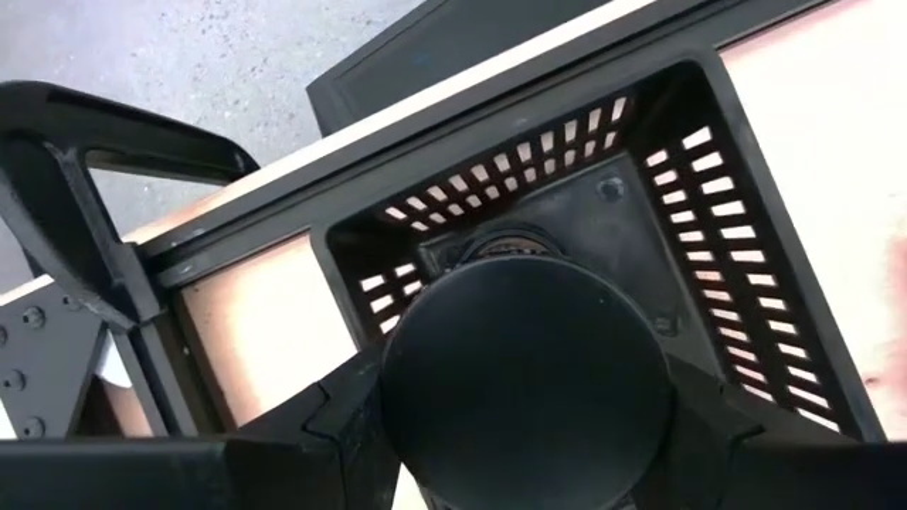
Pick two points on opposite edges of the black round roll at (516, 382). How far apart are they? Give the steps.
Physical size: about 4.7 cm
Edges: (380, 382), (671, 382)
Size in the image = 671 - 380 = 291 px
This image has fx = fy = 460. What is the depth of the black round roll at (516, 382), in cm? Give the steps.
Distance from the camera = focal length * physical size / size in the image = 460 * 4.7 / 291 = 7.4 cm
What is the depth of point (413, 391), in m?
0.075
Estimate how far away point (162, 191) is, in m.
0.984
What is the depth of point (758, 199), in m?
0.108
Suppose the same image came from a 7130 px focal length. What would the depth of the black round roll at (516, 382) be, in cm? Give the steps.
Distance from the camera = focal length * physical size / size in the image = 7130 * 4.7 / 291 = 115.2 cm
